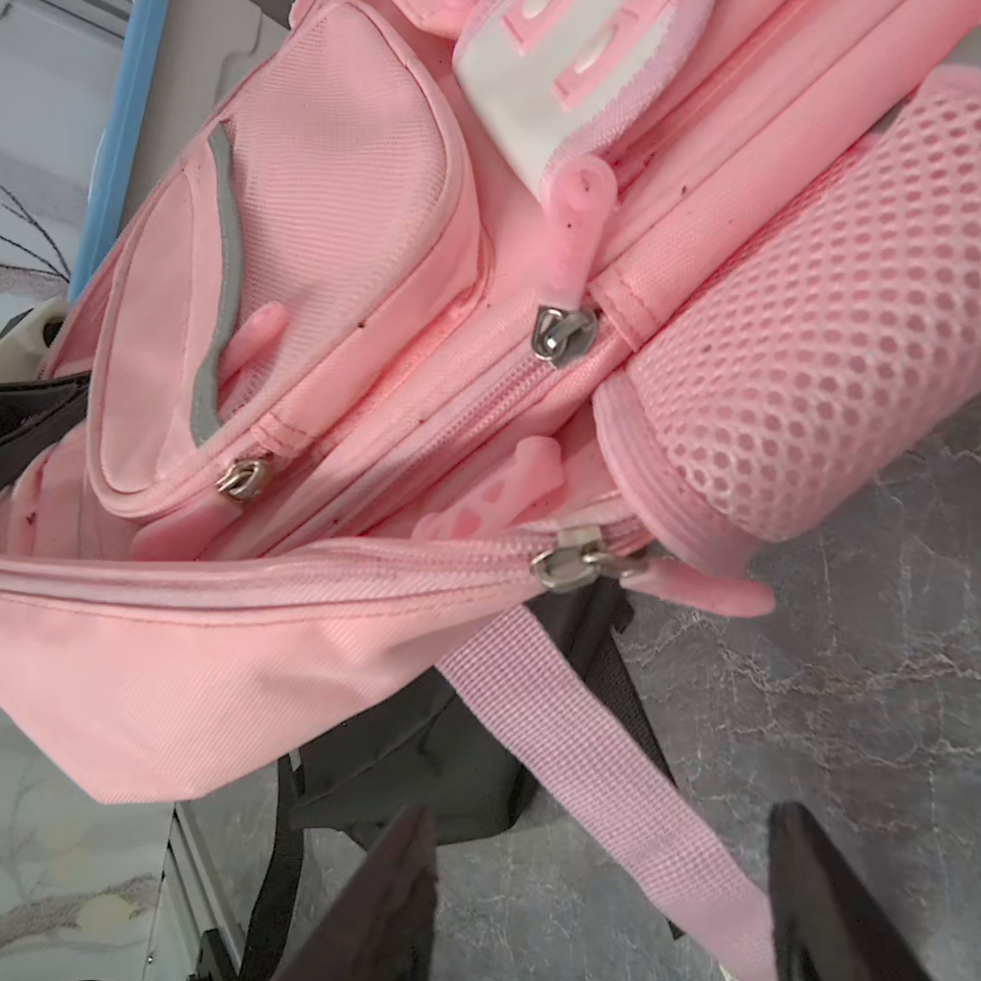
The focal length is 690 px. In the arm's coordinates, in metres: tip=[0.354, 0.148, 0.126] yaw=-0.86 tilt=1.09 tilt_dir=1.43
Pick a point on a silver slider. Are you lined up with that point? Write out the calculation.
Silver slider: at (569, 568)
Spot straight below the gripper: (967, 773)
Offset right in the picture ≈ -0.014 m
Offset up in the picture ≈ 0.039 m
Picture right, in the arm's axes = (cos(yaw), sin(yaw)) = (cos(-0.86), sin(-0.86)) = (0.652, -0.758)
Picture up, in the arm's axes = (-sin(yaw), cos(yaw)) = (0.758, 0.652)
Move = offset right · picture right + offset up · picture up = -0.014 · (0.652, -0.758) + 0.039 · (0.758, 0.652) = (0.020, 0.036) m
Goal = tip + move = (0.354, 0.148) + (0.020, 0.036) = (0.374, 0.184) m
Length of the move = √(0.020² + 0.036²) = 0.041 m
Lined up (within 0.02 m)? 0.041 ≥ 0.02, so no
